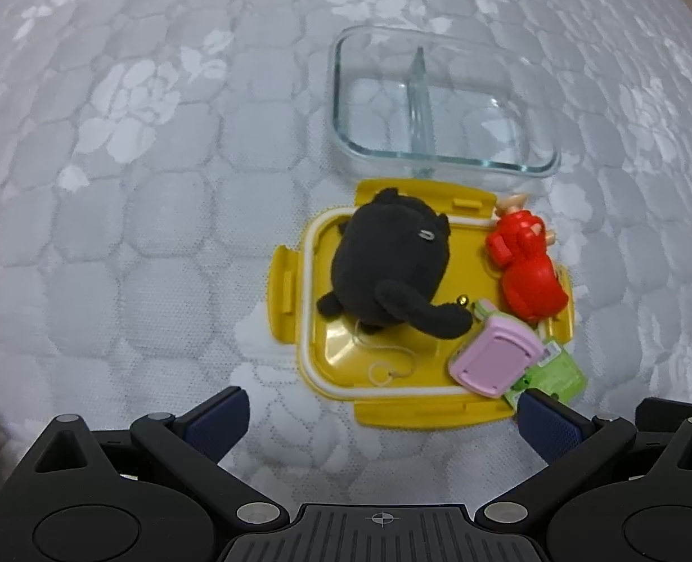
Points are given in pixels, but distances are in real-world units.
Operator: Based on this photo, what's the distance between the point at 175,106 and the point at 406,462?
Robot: Roughly 34 centimeters in a straight line.
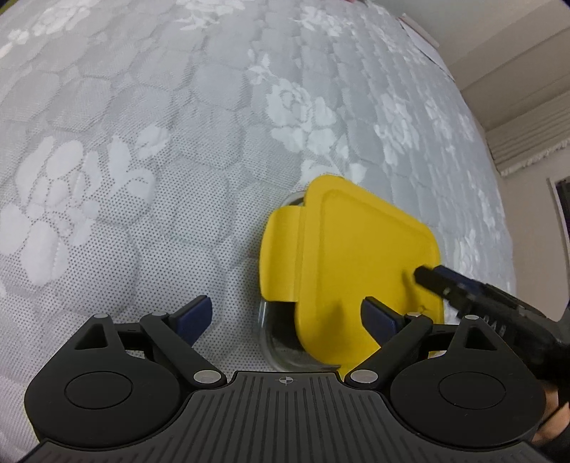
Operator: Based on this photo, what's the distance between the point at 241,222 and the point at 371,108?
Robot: Roughly 31 centimeters in a straight line.
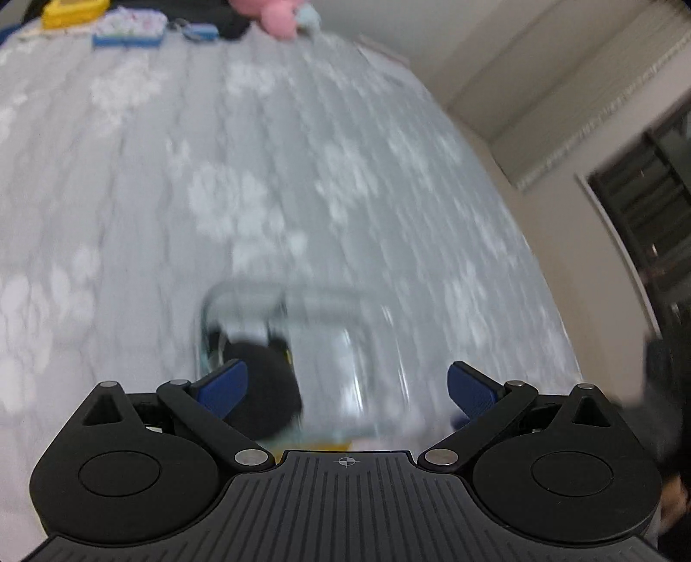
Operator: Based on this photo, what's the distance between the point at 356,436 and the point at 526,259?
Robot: Roughly 69 centimeters in a straight line.
